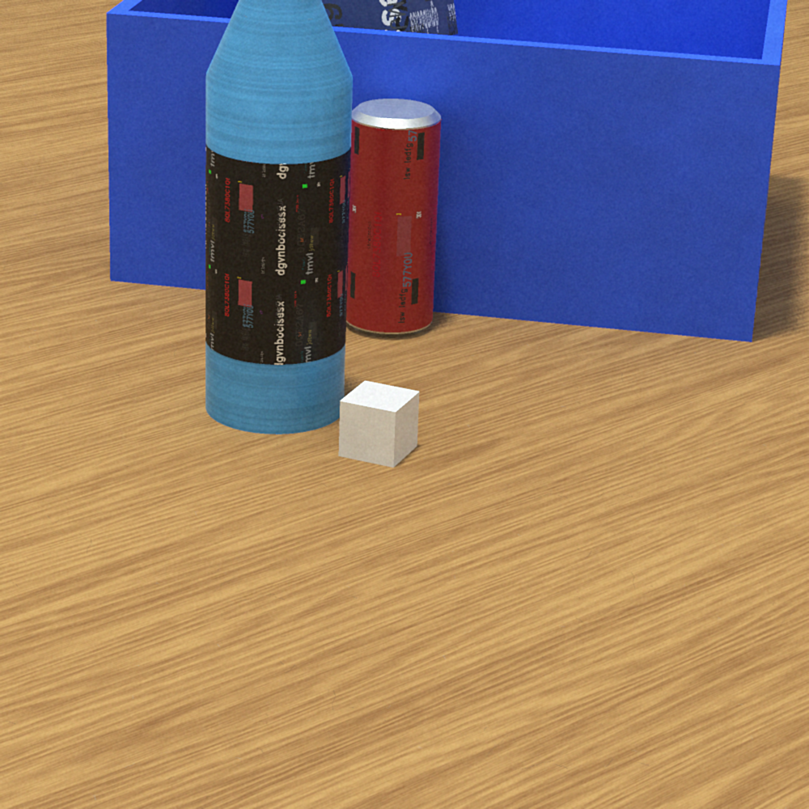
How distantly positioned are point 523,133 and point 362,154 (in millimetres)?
101

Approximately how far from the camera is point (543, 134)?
134.8cm

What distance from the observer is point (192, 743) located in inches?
36.50

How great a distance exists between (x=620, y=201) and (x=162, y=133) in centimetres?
28.2

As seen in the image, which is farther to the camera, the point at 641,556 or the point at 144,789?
the point at 641,556

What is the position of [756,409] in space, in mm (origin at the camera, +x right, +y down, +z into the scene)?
(197, 3, 1276)

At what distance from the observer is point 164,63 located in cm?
137.3

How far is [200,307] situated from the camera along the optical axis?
1396mm

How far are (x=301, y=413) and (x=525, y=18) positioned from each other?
507 millimetres

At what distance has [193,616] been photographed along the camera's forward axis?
1.028 metres

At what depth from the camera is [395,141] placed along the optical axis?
1.308 metres

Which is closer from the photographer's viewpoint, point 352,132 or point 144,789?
point 144,789

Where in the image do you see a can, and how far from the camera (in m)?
[392,217], 1.325 m

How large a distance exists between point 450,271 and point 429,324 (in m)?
0.041

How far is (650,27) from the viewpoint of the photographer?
160.5 centimetres

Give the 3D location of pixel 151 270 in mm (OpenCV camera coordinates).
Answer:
(-158, -84, 1426)

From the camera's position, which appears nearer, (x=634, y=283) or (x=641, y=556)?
(x=641, y=556)

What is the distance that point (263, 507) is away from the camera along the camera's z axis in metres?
1.135
